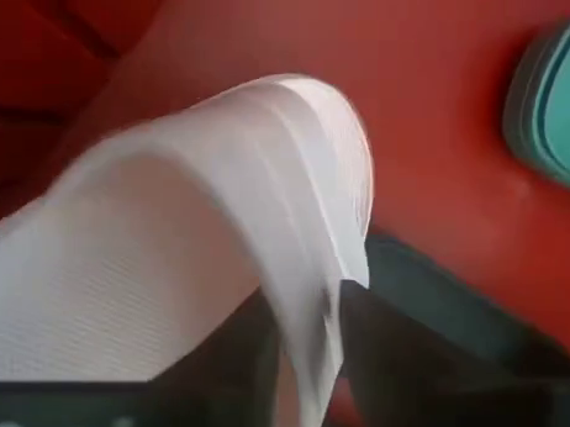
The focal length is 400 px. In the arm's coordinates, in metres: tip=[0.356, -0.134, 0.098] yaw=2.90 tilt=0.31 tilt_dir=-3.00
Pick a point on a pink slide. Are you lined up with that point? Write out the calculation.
Pink slide: pixel (168, 258)
Where the gripper would land: (315, 293)
Gap right in the image ≈ -0.037 m
Gap up in the image ≈ -0.004 m
Image right, in the arm's axes = (cos(yaw), sin(yaw)) = (cos(2.90), sin(2.90)) = (-0.971, 0.239)
Image up, in the arm's axes = (-sin(yaw), cos(yaw)) = (-0.239, -0.971)
Move = gap right * image right + gap up * image up = -0.037 * (-0.971, 0.239) + (-0.004) * (-0.239, -0.971) = (0.037, -0.005) m
Target = tip + move = (0.356, -0.134) + (0.037, -0.005) = (0.393, -0.139) m
Length of the move = sqrt(0.037^2 + (-0.005)^2) = 0.037 m
Lined up (within 0.02 m)? 0.037 >= 0.02, so no
